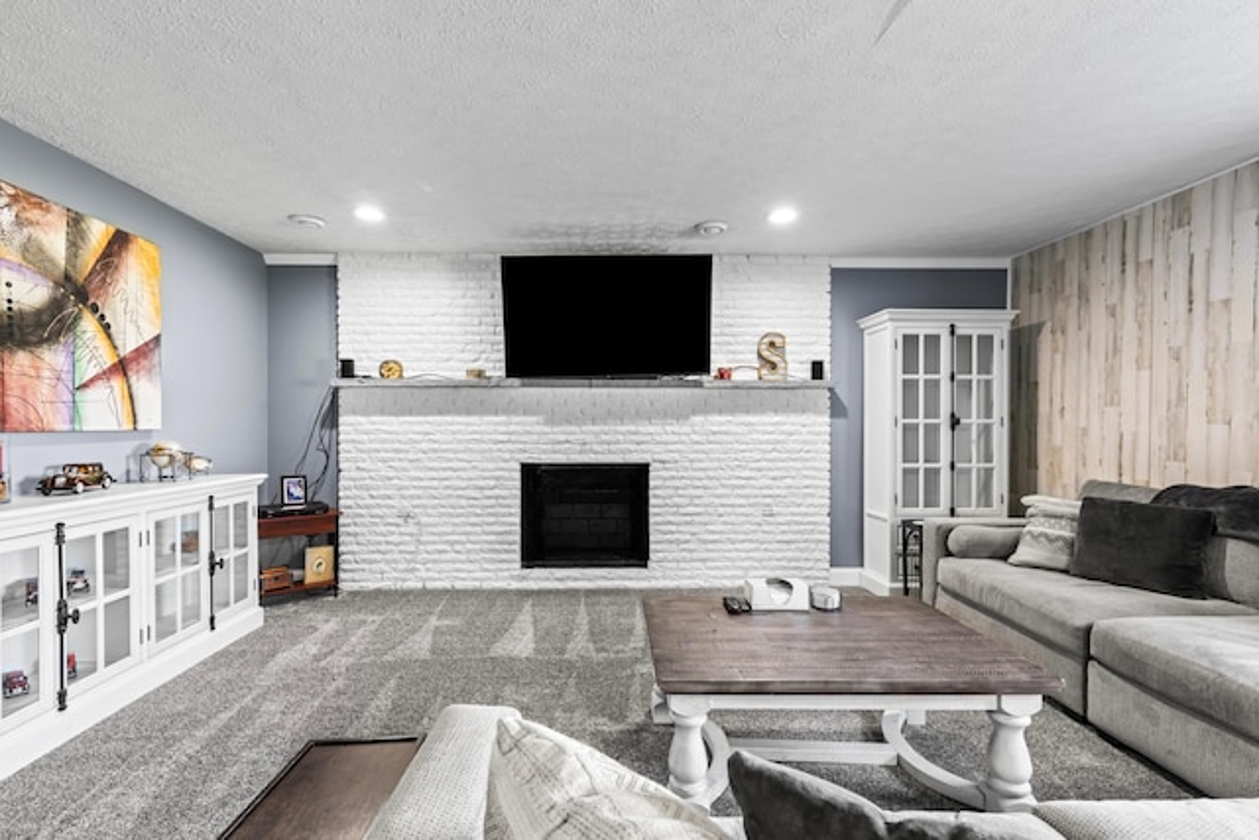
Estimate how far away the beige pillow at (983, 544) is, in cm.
357.2
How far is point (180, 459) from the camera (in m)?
3.416
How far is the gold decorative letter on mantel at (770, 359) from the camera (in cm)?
478.9
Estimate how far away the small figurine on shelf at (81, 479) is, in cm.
278.4
